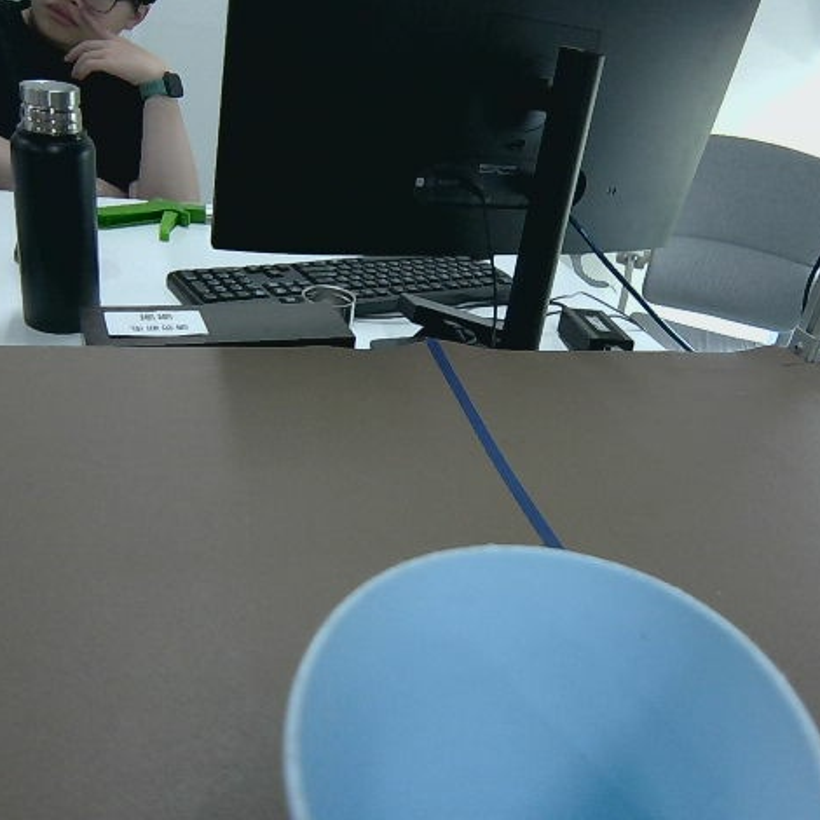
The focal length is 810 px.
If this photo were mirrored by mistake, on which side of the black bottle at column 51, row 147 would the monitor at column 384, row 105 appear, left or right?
left

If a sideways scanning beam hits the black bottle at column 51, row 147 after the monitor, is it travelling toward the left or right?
left

